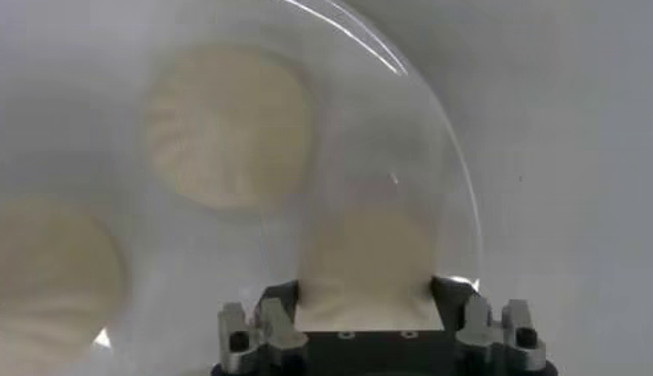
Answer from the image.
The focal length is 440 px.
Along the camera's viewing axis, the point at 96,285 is 23.8 cm out.
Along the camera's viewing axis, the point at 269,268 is 25.5 cm out.
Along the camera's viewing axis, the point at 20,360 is 24.0 cm out.
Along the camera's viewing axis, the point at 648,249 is 30.0 cm out.
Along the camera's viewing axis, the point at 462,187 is 25.5 cm out.
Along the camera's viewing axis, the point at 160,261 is 25.2 cm out.
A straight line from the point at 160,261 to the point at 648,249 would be 32.9 cm long.
